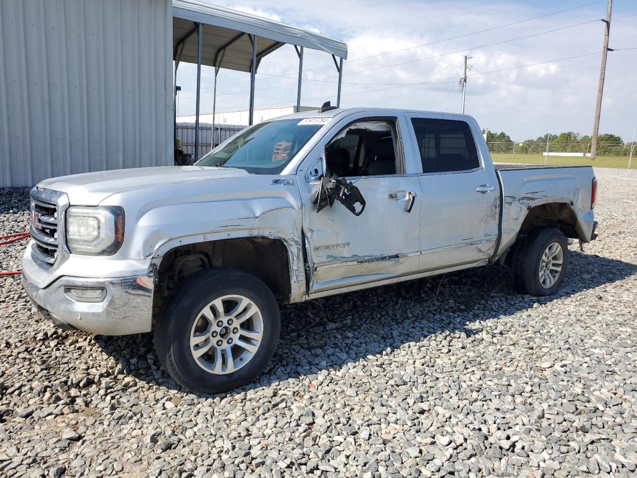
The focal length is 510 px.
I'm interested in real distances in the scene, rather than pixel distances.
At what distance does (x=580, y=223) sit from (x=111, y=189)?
502 centimetres

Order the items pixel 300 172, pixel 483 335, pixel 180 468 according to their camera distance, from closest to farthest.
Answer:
pixel 180 468 → pixel 300 172 → pixel 483 335

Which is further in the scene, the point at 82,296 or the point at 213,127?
the point at 213,127

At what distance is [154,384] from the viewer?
353 centimetres

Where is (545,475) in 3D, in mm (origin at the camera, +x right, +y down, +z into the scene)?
(1183, 1235, 2668)

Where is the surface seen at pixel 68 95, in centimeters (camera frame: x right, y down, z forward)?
(-490, -280, 999)

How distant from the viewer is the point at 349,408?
3.30 meters

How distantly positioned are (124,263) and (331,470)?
5.44ft

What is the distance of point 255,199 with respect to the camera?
349 centimetres

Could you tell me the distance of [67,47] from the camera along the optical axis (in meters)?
9.83

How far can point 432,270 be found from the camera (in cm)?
471

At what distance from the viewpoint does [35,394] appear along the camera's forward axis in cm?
332

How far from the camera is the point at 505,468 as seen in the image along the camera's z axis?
8.90 feet

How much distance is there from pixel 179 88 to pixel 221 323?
48.0 feet

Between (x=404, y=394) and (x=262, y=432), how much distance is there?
3.41 ft

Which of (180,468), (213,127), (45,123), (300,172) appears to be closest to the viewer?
(180,468)

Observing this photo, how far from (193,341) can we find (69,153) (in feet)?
27.6

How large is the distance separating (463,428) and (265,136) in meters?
2.84

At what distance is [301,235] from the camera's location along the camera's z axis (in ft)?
12.2

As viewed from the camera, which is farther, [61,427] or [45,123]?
[45,123]

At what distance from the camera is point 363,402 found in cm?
337

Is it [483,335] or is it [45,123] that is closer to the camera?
[483,335]

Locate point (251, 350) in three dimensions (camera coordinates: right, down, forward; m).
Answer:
(-0.46, 0.77, 3.52)
